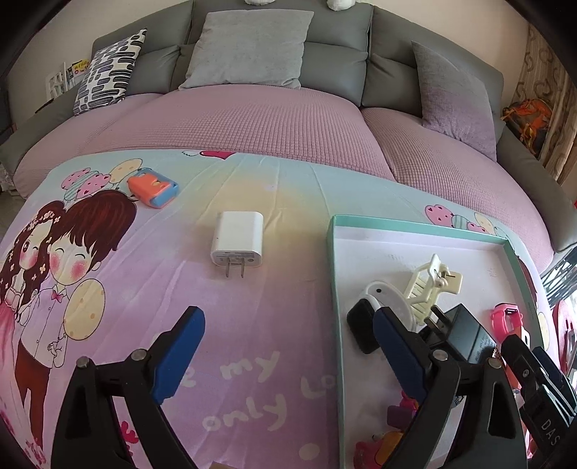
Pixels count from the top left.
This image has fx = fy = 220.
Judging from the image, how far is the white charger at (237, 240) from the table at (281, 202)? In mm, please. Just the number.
81

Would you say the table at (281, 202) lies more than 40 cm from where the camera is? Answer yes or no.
No.

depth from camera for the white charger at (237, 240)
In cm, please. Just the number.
17.5

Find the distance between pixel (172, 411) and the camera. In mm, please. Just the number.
110

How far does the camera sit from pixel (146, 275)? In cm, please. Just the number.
16.8

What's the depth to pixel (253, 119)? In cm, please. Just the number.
37.5

